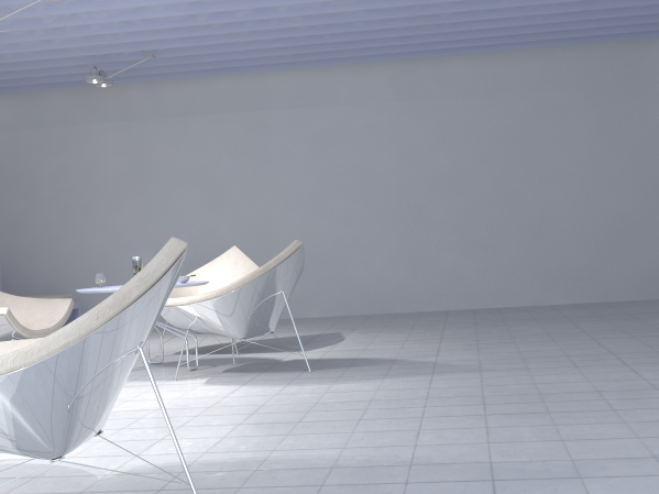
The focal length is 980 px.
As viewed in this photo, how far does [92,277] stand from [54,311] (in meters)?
3.90

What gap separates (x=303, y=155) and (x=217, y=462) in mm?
6803

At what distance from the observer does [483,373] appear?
5.06 m

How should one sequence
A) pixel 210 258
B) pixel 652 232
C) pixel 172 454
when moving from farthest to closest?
pixel 210 258 → pixel 652 232 → pixel 172 454

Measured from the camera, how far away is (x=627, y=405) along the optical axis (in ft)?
12.7

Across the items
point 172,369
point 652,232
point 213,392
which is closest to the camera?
point 213,392

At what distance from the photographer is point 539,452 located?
3.15 m

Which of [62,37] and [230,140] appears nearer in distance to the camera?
[62,37]

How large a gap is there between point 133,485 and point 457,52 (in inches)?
274

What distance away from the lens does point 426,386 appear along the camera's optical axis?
15.5ft

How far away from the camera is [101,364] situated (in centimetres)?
245

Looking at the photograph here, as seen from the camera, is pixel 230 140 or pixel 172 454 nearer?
pixel 172 454

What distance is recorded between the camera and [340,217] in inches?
388

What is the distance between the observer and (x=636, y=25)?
8.67 m

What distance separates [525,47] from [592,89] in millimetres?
877

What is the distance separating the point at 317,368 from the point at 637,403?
2.23 metres

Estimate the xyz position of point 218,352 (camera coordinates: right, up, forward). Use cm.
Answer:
(-79, -75, 697)

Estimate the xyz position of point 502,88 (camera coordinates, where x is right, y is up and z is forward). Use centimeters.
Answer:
(171, 157, 962)

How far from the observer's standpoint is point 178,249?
103 inches

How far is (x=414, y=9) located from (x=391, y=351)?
2.81 m

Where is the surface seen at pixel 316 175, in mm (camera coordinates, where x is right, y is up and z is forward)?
(-133, 725, 9895)

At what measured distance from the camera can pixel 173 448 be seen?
3605 mm

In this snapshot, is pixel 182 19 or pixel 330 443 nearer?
pixel 330 443
